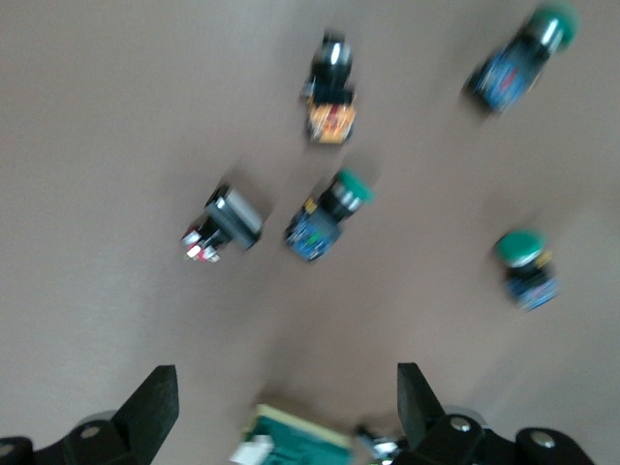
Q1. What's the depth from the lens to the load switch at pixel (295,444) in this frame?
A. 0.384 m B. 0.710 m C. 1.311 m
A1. A

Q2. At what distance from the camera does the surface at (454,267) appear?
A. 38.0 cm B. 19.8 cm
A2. A

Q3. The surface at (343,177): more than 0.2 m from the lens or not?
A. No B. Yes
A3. B

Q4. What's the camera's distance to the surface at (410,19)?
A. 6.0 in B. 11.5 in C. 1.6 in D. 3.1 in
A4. B

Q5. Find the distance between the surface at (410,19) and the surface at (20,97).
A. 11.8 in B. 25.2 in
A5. A

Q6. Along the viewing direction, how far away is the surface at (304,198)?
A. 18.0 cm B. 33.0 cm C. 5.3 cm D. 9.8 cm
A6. B

